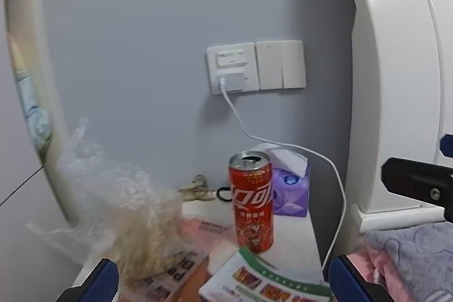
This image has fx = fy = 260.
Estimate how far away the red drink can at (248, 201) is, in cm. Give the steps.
Actual size ≈ 5.2 cm
Endpoints: (232, 202), (272, 201)
Size in the image = √((272 - 232)² + (202 - 201)²) = 40 px
Depth = focal length · actual size / size in the image = 260 · 5.2 / 40 = 33.8 cm
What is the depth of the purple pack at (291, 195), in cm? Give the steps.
Actual size ≈ 7.4 cm
Endpoints: (291, 172), (291, 215)
Size in the image = 215 - 172 = 43 px
Depth = focal length · actual size / size in the image = 260 · 7.4 / 43 = 44.7 cm
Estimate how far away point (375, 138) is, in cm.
30.3
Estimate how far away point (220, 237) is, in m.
0.392
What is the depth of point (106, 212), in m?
0.332
